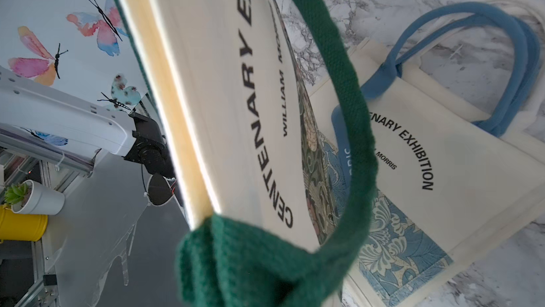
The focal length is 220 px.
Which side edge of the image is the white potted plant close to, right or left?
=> Left
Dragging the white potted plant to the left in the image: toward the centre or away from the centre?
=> Away from the centre
